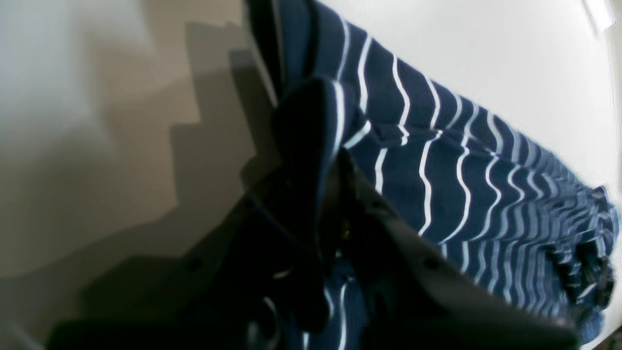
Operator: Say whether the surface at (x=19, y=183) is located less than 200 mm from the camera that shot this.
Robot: yes
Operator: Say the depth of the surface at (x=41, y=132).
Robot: 70 mm
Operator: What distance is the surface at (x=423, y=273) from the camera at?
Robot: 60 mm
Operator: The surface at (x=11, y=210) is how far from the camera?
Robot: 67 mm
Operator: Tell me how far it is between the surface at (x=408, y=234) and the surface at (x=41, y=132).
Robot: 104 mm
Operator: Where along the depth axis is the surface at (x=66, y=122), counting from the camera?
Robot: 73 mm
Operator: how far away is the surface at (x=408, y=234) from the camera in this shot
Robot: 73 mm
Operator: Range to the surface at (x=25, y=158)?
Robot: 69 mm
